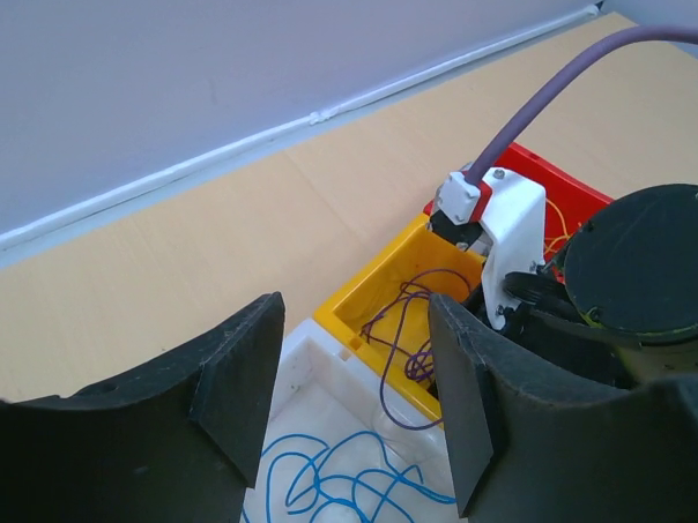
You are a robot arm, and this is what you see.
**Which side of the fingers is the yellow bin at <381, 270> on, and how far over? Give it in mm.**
12 mm to the right

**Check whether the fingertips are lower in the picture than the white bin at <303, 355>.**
no

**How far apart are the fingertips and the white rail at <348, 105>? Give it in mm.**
425 mm

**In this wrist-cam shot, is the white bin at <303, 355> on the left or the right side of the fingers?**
left

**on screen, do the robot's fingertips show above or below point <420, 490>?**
above

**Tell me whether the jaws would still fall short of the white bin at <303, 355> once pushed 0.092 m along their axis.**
no

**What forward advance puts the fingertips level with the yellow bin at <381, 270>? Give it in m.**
0.109 m

